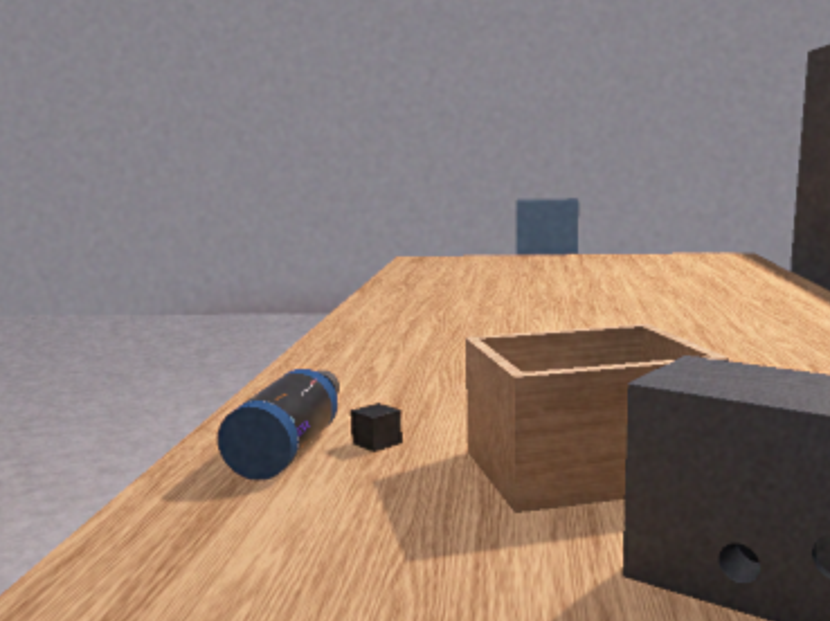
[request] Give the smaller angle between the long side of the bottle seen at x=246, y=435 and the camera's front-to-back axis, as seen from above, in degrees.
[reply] 13
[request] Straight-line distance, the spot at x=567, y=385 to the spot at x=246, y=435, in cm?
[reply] 24.0
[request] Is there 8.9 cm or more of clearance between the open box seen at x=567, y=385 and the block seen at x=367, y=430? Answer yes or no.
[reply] No
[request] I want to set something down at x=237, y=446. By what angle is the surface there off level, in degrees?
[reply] 90
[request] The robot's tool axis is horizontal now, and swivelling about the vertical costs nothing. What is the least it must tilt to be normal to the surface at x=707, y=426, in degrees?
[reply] 0
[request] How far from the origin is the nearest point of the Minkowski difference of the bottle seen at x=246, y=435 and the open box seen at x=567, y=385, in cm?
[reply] 11.6
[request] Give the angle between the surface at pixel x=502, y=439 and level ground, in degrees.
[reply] 90
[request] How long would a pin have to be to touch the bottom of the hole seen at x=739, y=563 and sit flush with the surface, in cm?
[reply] 2.7
